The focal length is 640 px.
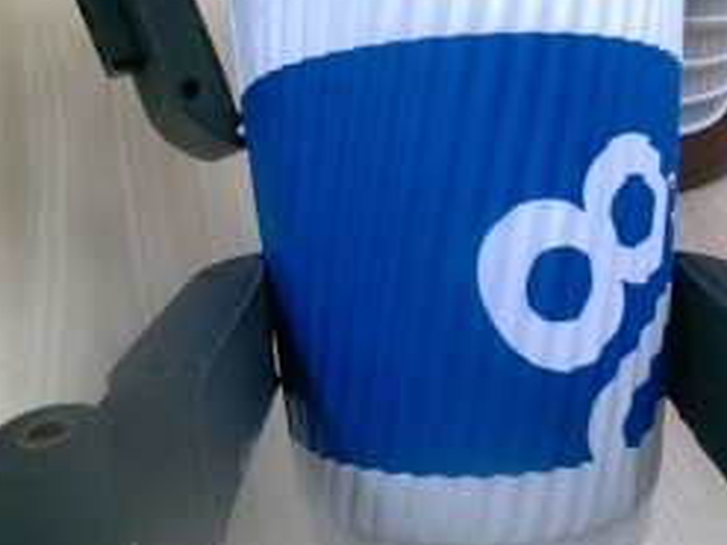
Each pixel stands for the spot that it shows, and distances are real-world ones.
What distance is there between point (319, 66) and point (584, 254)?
1.40 inches

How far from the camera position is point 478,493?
7.4 centimetres

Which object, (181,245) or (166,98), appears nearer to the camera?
(166,98)

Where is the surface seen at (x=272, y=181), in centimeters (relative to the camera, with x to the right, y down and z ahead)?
(-1.1, -1.1, 7.9)

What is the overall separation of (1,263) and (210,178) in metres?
0.07

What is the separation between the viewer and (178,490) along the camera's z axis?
6.6cm

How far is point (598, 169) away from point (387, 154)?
0.075 feet

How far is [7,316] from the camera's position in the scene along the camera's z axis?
0.20 metres

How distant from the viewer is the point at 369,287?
7.2 cm

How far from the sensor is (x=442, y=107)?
6.5 cm

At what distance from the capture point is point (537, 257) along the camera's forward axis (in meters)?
0.07

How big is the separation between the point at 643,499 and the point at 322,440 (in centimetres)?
4.2

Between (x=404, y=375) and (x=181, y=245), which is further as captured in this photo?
(x=181, y=245)

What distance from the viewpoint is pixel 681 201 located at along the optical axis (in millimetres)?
217

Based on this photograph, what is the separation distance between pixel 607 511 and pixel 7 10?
33.3 cm

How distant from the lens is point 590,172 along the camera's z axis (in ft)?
0.22

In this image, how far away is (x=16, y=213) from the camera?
229 mm

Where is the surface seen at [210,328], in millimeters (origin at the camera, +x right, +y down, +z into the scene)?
(-17, 6, 75)

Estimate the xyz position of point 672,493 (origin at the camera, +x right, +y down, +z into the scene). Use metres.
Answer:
(0.082, 0.058, 0.164)

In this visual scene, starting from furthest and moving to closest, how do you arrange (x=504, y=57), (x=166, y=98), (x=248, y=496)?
1. (x=248, y=496)
2. (x=166, y=98)
3. (x=504, y=57)

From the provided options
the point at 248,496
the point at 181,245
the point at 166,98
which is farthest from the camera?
the point at 181,245

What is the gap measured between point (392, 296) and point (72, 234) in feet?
0.60

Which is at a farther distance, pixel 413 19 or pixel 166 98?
pixel 166 98
